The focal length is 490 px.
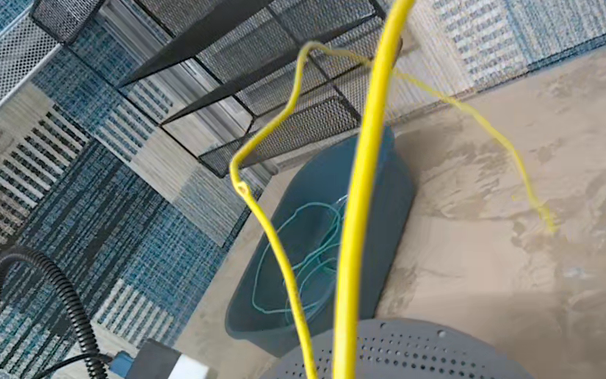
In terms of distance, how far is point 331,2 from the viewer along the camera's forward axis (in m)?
0.626

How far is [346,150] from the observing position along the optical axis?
0.584 m

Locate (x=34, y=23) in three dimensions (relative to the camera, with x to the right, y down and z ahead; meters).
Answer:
(-0.321, -0.178, 0.670)

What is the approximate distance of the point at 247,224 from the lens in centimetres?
82.9

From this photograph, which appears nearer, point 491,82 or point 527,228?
point 527,228

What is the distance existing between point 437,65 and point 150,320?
1.795 ft

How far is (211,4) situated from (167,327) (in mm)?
454

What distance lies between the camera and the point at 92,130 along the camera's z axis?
31.21 inches

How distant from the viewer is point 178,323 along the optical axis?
2.653ft

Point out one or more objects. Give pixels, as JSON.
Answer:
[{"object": "thin yellow cable", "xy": [366, 187]}]

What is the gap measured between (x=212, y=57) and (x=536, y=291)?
58.8 centimetres

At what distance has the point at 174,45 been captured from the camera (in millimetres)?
603

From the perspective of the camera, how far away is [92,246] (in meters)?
0.758

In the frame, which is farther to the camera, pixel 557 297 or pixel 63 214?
pixel 63 214

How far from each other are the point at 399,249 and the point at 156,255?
1.516 ft

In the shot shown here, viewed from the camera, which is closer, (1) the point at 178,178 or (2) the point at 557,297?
(2) the point at 557,297

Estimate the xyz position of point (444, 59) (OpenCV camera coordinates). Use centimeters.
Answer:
(17.1, -14.0, 61.4)

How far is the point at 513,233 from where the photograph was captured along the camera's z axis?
0.393m
